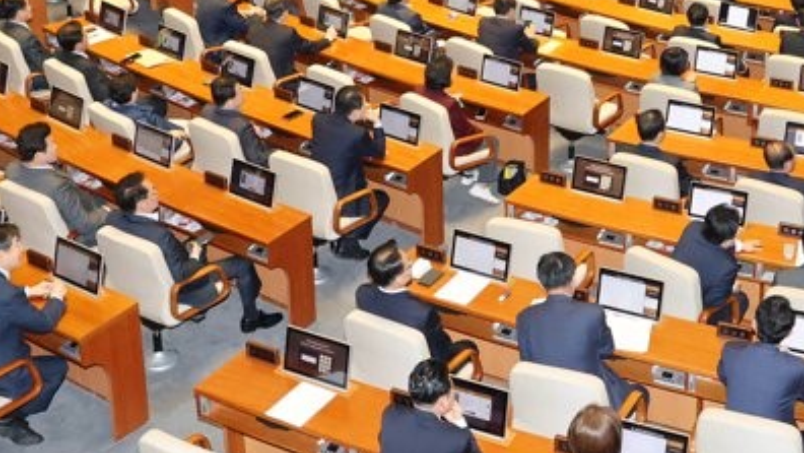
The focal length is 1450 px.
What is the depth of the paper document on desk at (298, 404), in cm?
699.2
